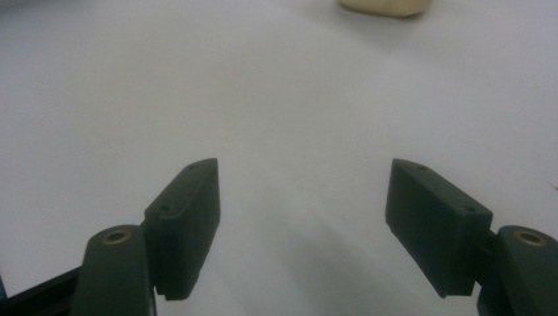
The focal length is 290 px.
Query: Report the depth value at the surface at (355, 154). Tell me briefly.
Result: Somewhere near 6.8 inches.
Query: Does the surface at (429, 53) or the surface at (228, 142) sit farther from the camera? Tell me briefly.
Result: Looks like the surface at (429, 53).
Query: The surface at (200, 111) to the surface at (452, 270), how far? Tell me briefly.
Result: About 6.8 inches.
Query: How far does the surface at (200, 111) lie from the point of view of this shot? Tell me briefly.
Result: Around 7.8 inches.
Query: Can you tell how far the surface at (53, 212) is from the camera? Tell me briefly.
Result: Its depth is about 6.3 inches.
